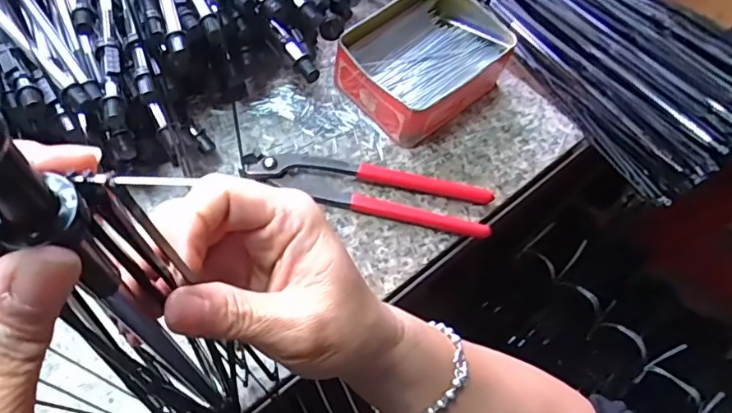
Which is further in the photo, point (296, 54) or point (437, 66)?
point (437, 66)

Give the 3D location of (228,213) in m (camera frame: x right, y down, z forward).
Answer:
(-0.051, 0.003, 0.194)

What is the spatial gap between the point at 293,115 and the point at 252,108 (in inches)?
1.41

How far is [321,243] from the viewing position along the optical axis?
0.695ft

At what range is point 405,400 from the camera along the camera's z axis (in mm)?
266

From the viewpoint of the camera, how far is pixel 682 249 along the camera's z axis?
4.917 feet

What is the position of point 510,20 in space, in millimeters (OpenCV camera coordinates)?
(132, -173, 543)

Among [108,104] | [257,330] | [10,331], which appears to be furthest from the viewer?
[108,104]

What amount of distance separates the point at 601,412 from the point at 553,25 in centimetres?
35.5

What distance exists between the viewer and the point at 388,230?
0.420 meters

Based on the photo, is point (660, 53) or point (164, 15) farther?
point (660, 53)

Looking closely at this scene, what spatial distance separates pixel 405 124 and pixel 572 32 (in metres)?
0.203

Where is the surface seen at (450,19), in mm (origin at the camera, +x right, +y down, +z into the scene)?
(70, -161, 494)

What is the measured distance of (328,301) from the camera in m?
0.206

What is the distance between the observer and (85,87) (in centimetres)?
34.1

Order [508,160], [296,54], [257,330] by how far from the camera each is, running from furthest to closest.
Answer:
[508,160], [296,54], [257,330]

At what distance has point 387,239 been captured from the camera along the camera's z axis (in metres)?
0.417

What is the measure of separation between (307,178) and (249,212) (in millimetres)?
236

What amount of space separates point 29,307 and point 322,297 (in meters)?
0.114

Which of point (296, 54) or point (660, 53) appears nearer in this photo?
point (296, 54)

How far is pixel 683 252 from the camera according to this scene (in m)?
1.512

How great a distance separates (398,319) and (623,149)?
0.304m

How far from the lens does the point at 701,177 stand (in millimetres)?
442
